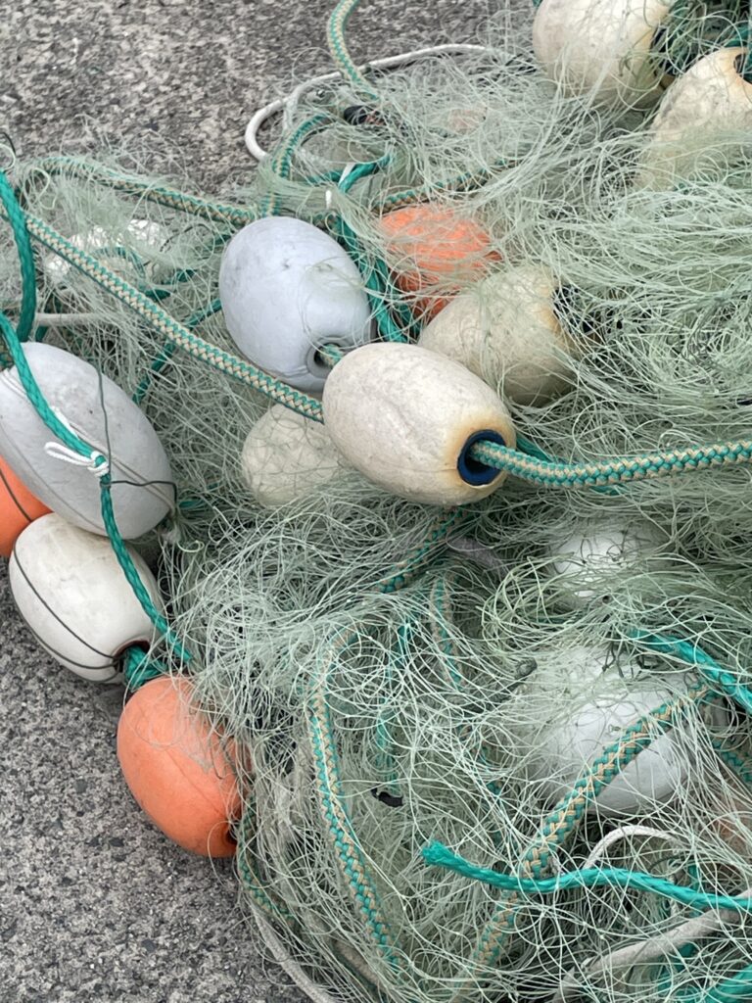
Q: What's the camera depth reading for the cream colored float at x=415, y=423, in feet? Roughly is fine.
A: roughly 4 feet
Q: Is the cream colored float at x=415, y=423's width under 0.7 feet?
A: yes
